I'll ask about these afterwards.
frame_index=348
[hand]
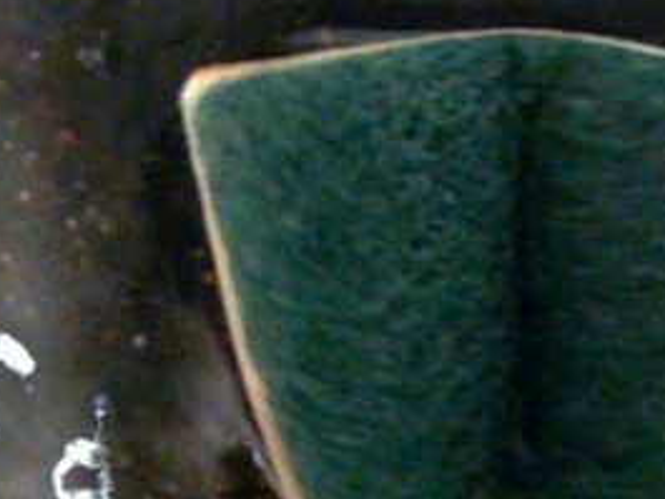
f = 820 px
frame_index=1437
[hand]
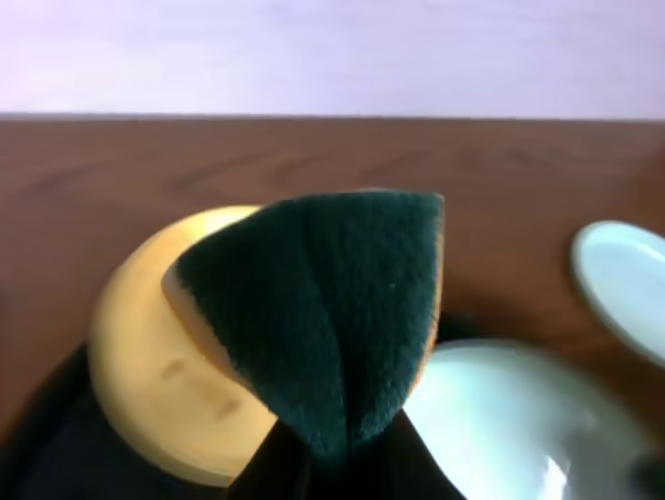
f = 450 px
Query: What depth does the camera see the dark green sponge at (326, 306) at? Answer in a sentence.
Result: The distance between the lens and the dark green sponge at (326, 306) is 78mm.
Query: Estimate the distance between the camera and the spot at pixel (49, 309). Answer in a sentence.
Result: The spot at pixel (49, 309) appears at a camera distance of 314mm.
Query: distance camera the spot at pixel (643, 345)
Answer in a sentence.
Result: The spot at pixel (643, 345) sits 419mm from the camera.
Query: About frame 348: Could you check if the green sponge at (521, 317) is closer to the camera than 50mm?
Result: No.
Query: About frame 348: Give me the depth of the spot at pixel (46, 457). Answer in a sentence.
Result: The spot at pixel (46, 457) has a depth from the camera of 98mm.
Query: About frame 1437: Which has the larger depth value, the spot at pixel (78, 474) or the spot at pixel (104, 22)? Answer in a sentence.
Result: Comparing the spot at pixel (104, 22) and the spot at pixel (78, 474), the more distant object is the spot at pixel (104, 22).
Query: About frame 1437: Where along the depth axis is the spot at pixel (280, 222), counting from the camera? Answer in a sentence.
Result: The scene depth at the spot at pixel (280, 222) is 85mm.
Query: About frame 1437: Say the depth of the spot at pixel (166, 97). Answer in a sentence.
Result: Seen from the camera, the spot at pixel (166, 97) lies at a depth of 461mm.
